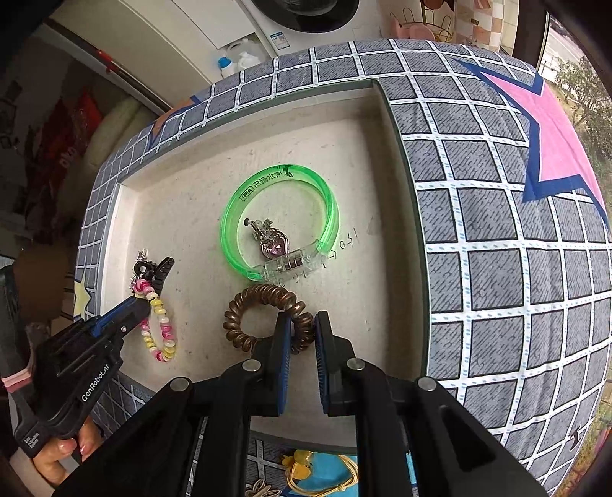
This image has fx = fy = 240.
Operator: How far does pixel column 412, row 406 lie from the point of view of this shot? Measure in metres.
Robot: 0.060 metres
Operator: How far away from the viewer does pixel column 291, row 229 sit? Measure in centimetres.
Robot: 14.5 centimetres
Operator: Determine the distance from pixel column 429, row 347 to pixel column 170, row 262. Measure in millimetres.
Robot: 192 millimetres
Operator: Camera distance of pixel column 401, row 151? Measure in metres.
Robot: 0.101 metres
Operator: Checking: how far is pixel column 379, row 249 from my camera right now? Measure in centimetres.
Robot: 12.5 centimetres
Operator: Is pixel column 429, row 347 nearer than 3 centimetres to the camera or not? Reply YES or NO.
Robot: NO
